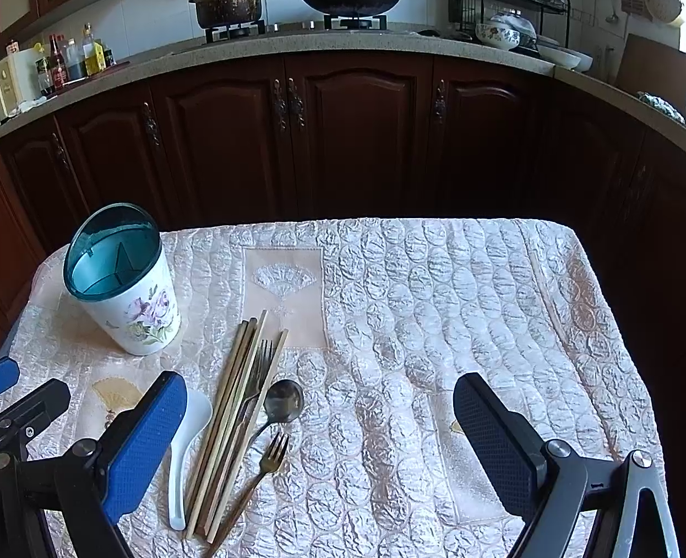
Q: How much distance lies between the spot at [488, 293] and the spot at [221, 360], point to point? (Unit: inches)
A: 13.0 inches.
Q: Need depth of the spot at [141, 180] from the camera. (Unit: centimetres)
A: 95.6 centimetres.
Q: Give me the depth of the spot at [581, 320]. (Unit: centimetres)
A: 35.3 centimetres.
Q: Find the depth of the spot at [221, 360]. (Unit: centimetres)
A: 34.8 centimetres.
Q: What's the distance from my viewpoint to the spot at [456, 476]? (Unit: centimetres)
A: 25.4 centimetres.
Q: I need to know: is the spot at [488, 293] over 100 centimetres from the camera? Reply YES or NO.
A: NO.
